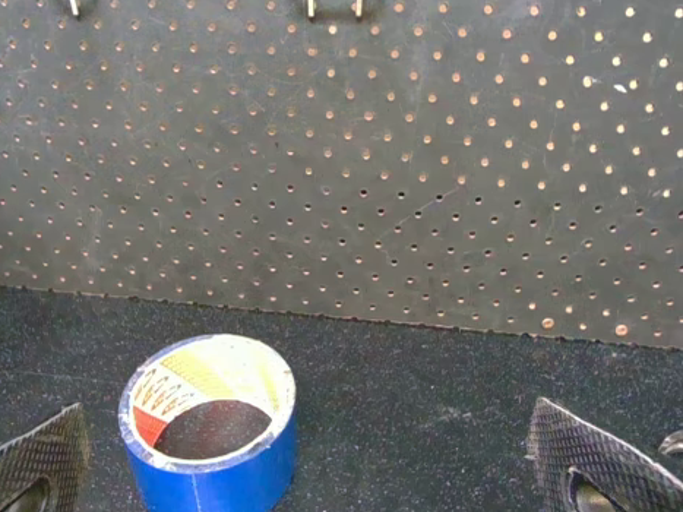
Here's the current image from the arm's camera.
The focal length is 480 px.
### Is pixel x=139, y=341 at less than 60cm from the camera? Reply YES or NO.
YES

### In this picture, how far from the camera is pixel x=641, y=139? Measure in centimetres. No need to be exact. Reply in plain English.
Maybe 31cm.

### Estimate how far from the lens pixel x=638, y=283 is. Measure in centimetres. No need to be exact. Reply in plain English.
I'd say 35cm.

